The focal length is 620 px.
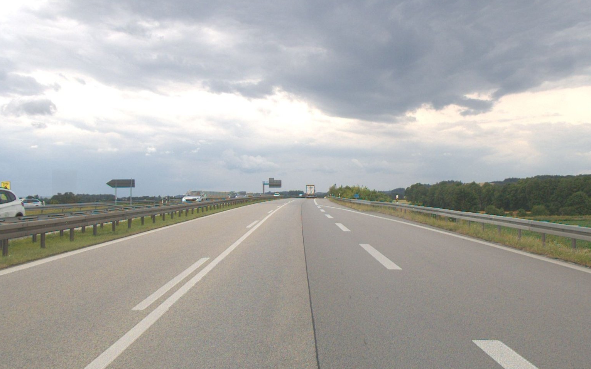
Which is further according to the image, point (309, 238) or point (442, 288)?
point (309, 238)

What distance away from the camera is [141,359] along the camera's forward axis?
5.70m

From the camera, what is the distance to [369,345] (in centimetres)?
623

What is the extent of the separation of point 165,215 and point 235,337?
23749mm

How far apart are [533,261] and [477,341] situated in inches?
324

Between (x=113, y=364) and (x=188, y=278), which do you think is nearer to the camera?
(x=113, y=364)

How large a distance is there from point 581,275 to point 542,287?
2.02m

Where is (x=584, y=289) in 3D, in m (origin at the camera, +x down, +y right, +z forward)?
(1.60, 4.61, 9.82)

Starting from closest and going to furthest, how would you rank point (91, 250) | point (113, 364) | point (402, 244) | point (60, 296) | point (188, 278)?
point (113, 364) → point (60, 296) → point (188, 278) → point (91, 250) → point (402, 244)

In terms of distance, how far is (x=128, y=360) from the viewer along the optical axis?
18.5ft

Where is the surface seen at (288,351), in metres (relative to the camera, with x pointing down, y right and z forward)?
(1.54, -0.06, 5.98)

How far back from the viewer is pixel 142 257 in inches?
549

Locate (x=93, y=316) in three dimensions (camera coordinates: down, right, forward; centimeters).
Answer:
(152, -243, 755)

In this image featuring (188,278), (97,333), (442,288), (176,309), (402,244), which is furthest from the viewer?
(402,244)

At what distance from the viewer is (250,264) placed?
12.8 metres

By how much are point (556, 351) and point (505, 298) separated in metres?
2.96

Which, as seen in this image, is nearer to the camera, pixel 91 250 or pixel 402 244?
pixel 91 250

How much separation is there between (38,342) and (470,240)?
15501mm

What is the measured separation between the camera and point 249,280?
416 inches

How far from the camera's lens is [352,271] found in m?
11.9

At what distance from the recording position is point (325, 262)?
13431 millimetres

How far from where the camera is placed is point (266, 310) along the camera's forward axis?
26.0ft

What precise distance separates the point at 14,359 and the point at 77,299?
3.22 meters
